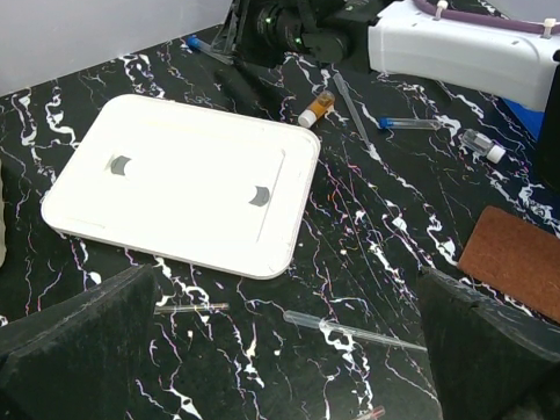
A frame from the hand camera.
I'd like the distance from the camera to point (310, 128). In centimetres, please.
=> 61.6 centimeters, roughly.
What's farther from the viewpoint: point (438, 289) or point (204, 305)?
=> Point (204, 305) is more distant.
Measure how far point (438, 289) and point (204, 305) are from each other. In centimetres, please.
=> Just about 37.8 centimeters.
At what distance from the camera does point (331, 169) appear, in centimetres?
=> The camera is 57.8 centimeters from point (331, 169).
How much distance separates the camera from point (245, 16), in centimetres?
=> Approximately 55.4 centimeters.
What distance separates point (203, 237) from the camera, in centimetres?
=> The depth is 51.3 centimeters.
